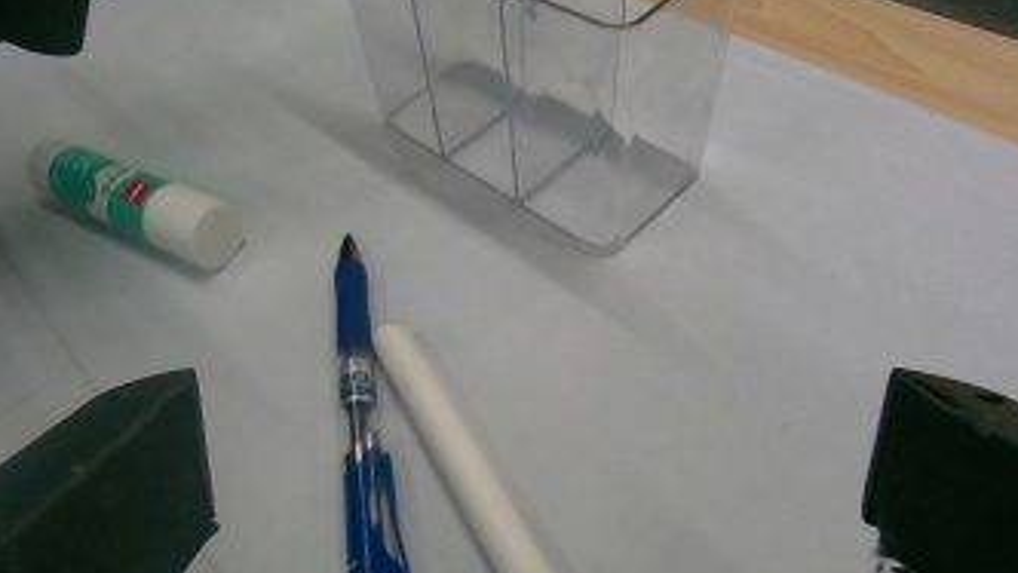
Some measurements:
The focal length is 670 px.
The range from the camera to the blue pen is 0.174m.
A grasp on the glue stick requires a jaw opening of about 0.024m.
The glue stick has a depth from the camera of 0.240m.
The organizer at pixel (544,81) and the glue stick at pixel (160,212) sit about 0.144m from each other.
